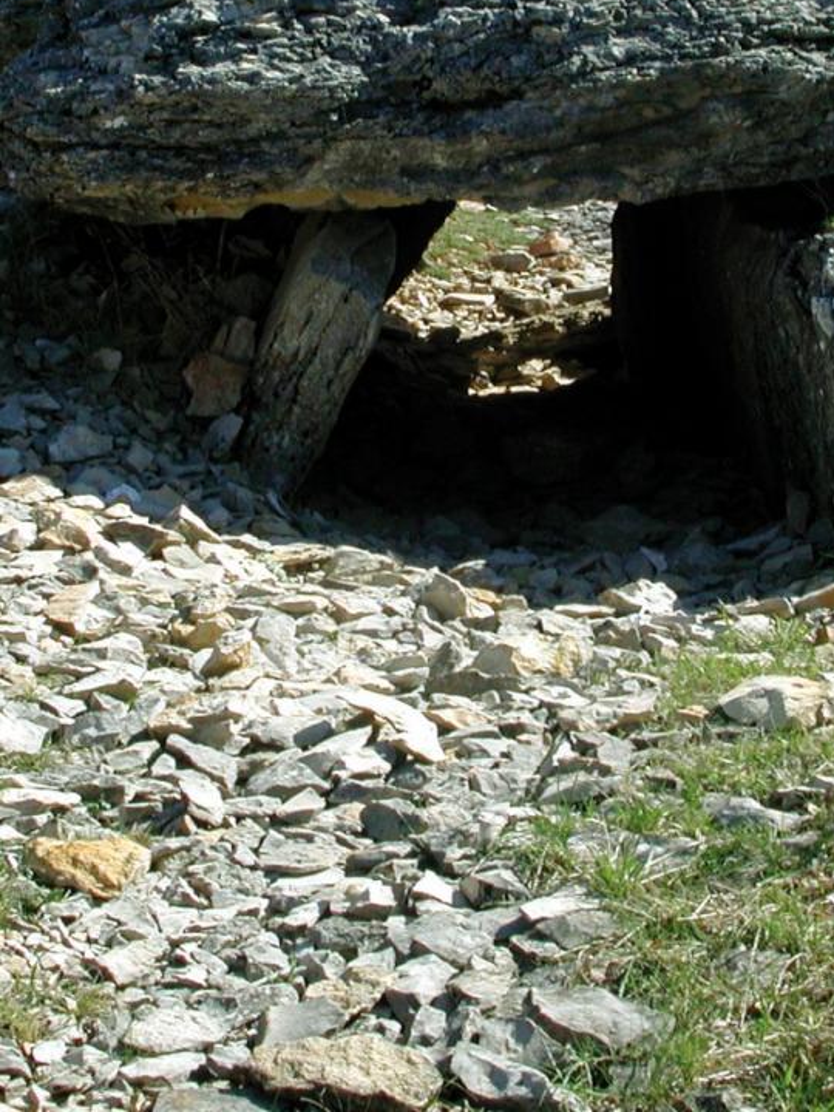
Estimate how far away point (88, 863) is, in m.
3.805
